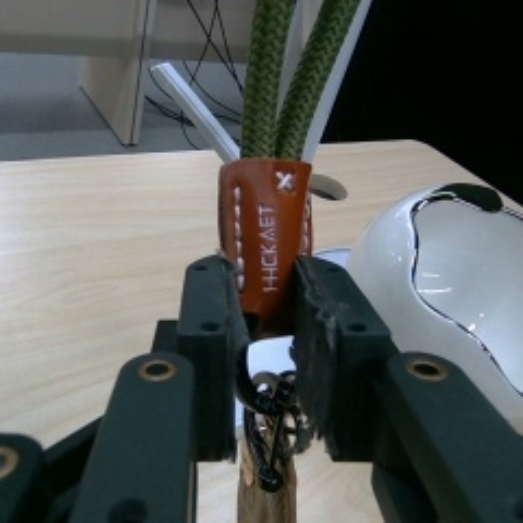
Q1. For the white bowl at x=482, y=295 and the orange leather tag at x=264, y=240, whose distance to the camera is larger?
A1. white bowl

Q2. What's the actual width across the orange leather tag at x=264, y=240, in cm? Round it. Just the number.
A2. 2

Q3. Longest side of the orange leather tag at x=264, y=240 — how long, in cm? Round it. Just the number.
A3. 4

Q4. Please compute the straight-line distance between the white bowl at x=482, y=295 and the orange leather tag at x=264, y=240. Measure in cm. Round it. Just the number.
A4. 27

